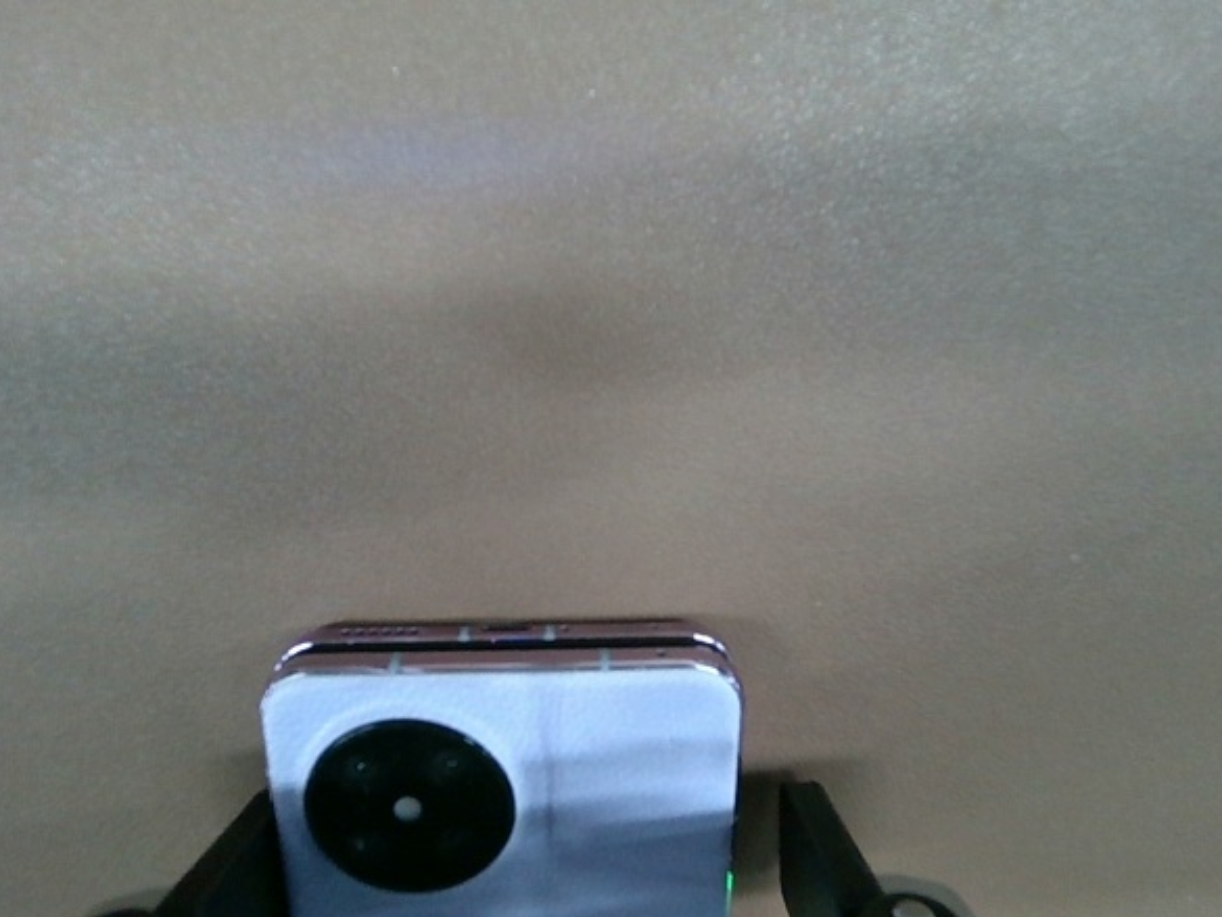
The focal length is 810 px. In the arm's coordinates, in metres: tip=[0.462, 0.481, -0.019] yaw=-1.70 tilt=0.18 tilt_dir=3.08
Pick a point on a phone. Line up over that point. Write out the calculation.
Phone: pixel (504, 794)
Going straight down, the gripper lands at: (543, 798)
Gap right in the image ≈ -0.004 m
Gap up in the image ≈ 0.028 m
Image right, in the arm's axes = (cos(yaw), sin(yaw)) = (cos(-1.70), sin(-1.70)) = (-0.129, -0.992)
Image up, in the arm's axes = (-sin(yaw), cos(yaw)) = (0.992, -0.129)
Move = gap right × image right + gap up × image up = -0.004 × (-0.129, -0.992) + 0.028 × (0.992, -0.129) = (0.028, 0.000) m
Target = tip + move = (0.462, 0.481) + (0.028, 0.000) = (0.490, 0.481) m
Length of the move = √(0.028² + 0.000²) = 0.028 m
Lined up already (within 0.02 m)? 0.028 ≥ 0.02, so no
